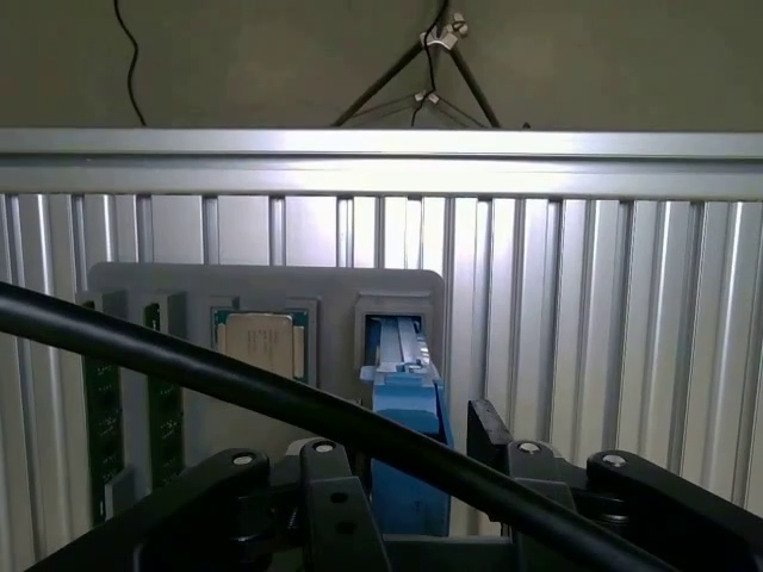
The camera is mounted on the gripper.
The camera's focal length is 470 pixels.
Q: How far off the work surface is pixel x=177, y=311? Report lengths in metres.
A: 0.023 m
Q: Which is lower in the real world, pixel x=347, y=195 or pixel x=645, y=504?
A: pixel x=347, y=195
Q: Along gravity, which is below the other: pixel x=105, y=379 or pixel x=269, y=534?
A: pixel x=105, y=379
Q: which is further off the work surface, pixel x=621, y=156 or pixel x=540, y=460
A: pixel x=540, y=460
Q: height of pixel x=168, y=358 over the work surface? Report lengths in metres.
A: 0.206 m
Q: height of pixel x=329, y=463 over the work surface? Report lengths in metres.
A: 0.180 m
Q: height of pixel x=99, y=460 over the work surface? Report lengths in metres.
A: 0.027 m
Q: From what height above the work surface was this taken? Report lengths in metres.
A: 0.273 m
